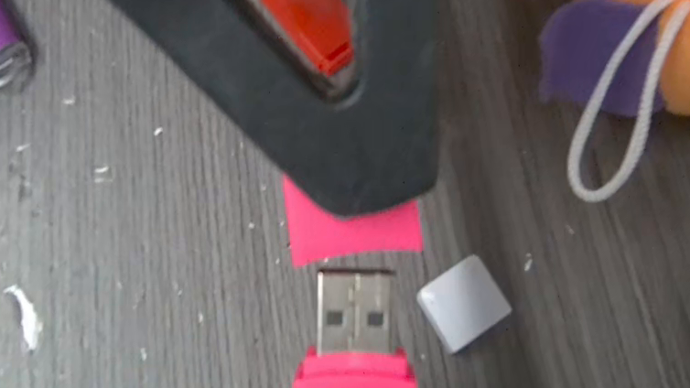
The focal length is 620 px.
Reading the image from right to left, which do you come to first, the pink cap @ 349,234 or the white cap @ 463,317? The white cap.
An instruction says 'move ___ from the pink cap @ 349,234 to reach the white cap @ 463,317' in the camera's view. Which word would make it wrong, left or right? Left.
